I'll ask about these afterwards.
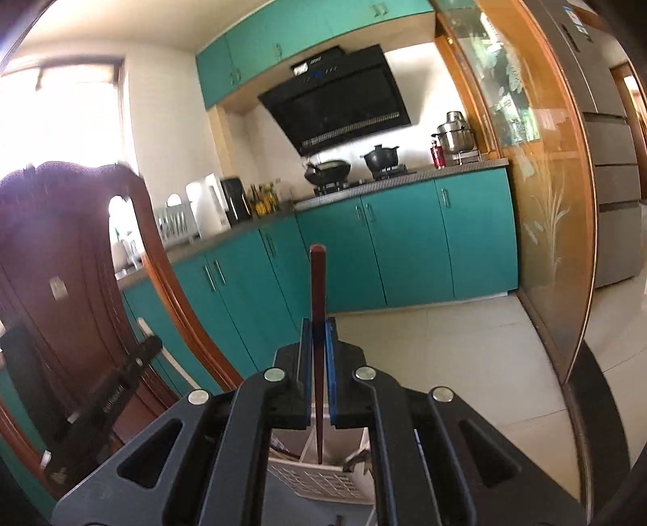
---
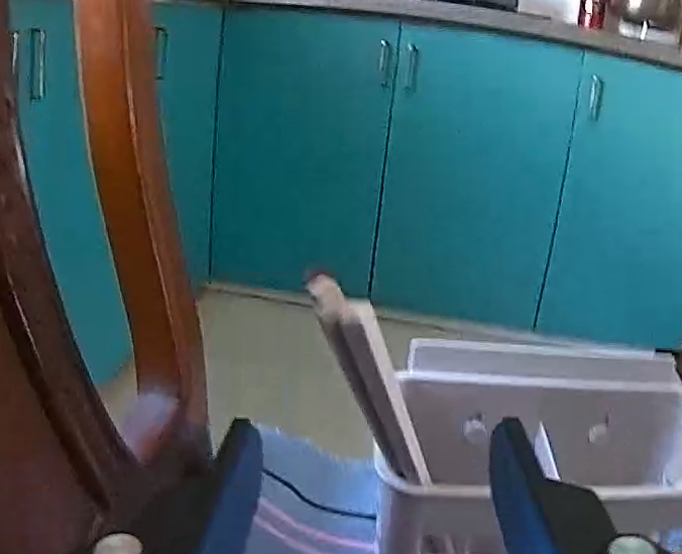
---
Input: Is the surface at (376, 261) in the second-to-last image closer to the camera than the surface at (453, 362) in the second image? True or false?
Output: false
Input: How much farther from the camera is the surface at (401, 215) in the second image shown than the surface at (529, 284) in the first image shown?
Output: 49 cm
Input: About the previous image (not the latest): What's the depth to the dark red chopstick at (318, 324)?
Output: approximately 12 cm
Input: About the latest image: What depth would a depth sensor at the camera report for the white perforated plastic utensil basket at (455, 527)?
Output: approximately 20 cm
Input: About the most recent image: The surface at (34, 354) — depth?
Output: approximately 20 cm
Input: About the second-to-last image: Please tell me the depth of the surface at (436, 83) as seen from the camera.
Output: approximately 129 cm
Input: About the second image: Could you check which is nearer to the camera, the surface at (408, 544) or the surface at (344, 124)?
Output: the surface at (408, 544)
